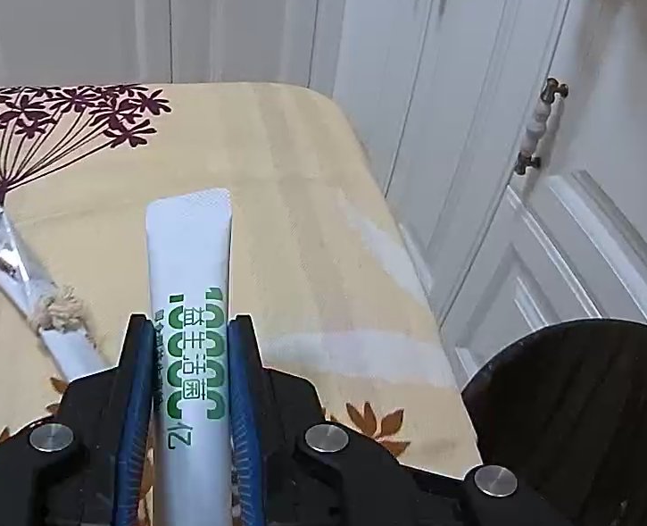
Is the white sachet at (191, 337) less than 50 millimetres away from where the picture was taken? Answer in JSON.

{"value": false}

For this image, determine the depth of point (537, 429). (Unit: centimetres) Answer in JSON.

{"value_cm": 34.5}

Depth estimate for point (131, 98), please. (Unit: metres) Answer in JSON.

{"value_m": 0.285}

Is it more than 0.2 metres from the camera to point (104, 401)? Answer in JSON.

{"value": false}

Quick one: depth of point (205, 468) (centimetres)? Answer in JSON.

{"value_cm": 10.0}

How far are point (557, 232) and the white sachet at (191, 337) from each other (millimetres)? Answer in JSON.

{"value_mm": 550}

